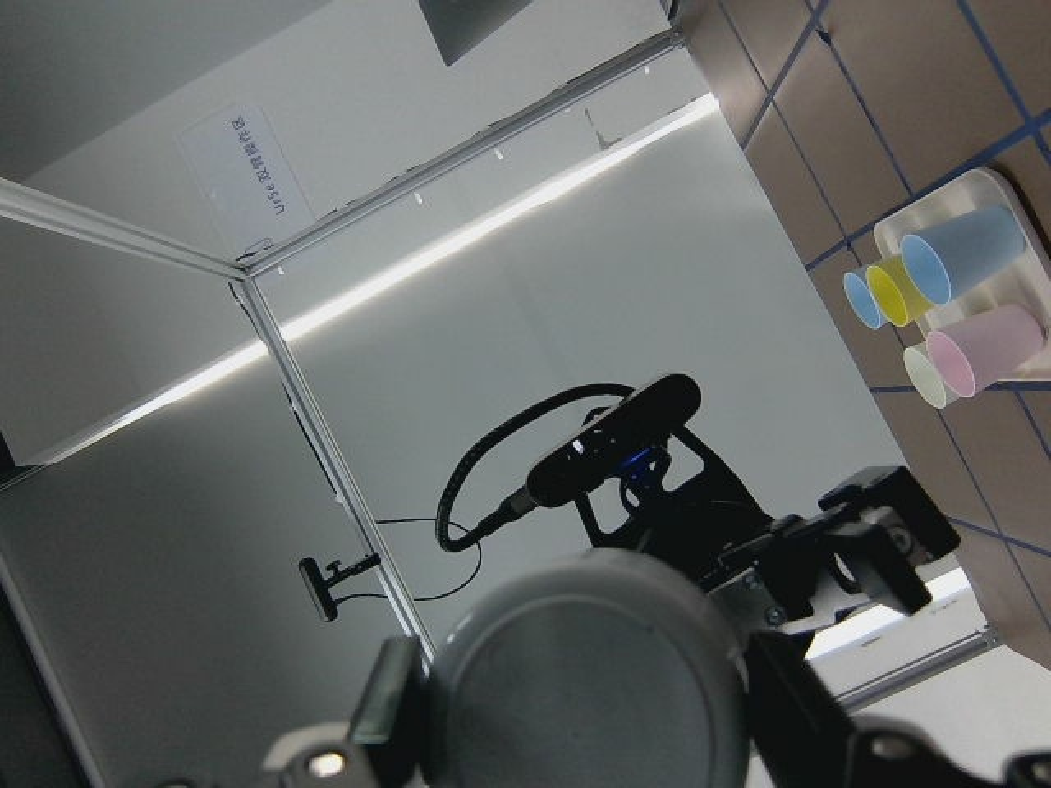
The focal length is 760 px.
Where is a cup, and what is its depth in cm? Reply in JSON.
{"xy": [950, 255], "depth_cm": 70.6}
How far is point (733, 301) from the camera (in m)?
2.379
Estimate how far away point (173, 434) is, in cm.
252.7
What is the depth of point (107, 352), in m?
2.542
